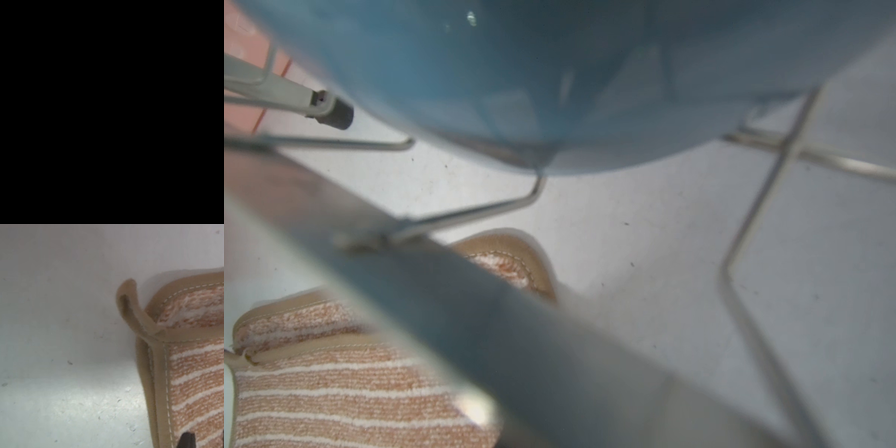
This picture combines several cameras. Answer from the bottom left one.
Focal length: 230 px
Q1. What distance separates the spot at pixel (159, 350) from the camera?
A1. 11.9 cm

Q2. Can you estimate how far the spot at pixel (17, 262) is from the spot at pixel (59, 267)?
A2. 1.5 cm

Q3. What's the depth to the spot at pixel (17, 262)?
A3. 11.0 cm

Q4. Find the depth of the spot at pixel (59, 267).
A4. 11.1 cm

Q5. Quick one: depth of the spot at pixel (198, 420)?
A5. 13.2 cm

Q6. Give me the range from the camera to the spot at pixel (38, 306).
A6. 11.6 cm

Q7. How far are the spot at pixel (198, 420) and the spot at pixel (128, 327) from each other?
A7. 6.8 cm

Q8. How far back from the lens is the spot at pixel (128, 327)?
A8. 12.0 cm

